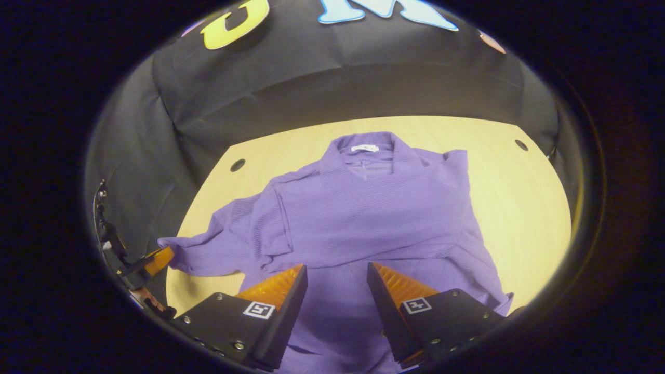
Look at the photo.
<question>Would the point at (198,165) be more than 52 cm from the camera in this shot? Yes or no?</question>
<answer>yes</answer>
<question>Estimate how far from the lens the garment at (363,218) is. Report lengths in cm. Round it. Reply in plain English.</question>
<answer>The depth is 23 cm.</answer>
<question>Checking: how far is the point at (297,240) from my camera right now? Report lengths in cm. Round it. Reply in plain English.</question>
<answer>The depth is 24 cm.</answer>
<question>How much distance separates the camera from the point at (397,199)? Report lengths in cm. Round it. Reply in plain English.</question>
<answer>23 cm from the camera.</answer>
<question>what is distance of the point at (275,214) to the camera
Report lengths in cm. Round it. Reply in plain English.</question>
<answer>Its depth is about 27 cm.</answer>
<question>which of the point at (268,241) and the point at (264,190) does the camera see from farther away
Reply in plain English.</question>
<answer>The point at (264,190), it's more distant.</answer>
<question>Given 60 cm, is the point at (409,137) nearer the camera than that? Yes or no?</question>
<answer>yes</answer>
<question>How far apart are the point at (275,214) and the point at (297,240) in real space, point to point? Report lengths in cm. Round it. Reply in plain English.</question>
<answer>I get 7 cm.</answer>
